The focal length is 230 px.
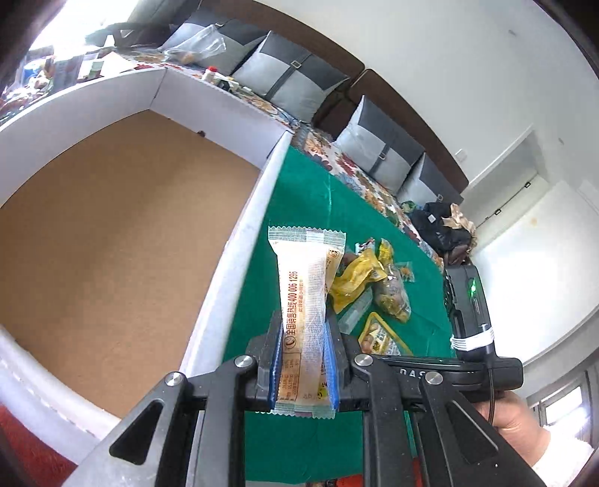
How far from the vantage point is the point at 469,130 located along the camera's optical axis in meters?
1.276

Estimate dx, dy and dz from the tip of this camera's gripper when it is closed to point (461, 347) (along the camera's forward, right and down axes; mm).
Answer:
(8, 124, 35)

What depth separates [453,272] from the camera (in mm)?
164

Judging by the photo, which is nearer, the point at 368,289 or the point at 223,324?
the point at 223,324

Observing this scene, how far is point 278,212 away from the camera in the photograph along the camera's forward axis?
1.263ft

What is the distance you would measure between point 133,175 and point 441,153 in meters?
1.858

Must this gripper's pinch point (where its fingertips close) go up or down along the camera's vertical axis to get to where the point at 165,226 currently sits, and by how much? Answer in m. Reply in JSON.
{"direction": "up", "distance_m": 0.071}

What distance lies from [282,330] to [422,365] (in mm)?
104

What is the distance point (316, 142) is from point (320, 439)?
1.185 m

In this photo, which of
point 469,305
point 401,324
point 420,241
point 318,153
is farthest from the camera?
point 420,241

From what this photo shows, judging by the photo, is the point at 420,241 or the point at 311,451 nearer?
the point at 311,451

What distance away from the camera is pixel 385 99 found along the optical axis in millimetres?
1179

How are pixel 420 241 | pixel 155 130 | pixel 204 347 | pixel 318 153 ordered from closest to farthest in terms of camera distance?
pixel 204 347 → pixel 155 130 → pixel 318 153 → pixel 420 241

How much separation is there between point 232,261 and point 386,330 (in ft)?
0.954

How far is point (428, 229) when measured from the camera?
4.432ft

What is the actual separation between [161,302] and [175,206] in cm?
12.9

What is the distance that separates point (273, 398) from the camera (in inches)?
2.72

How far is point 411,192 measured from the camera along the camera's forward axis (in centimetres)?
144.7

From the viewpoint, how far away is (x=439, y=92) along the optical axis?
3.701 ft

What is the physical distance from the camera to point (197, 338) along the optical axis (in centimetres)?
11.3

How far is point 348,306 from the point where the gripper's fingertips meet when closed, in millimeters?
235

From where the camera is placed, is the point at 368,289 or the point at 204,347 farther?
the point at 368,289

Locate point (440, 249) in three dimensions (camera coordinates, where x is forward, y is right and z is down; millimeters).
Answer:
(1366, 939, -57)

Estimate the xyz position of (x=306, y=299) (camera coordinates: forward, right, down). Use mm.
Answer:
(116, 2, 21)

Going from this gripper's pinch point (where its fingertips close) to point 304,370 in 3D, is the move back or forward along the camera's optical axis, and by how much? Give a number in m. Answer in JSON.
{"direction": "back", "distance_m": 0.026}

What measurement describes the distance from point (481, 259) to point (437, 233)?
1270mm

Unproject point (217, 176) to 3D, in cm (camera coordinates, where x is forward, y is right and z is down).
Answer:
(33.9, -13.7, -13.1)
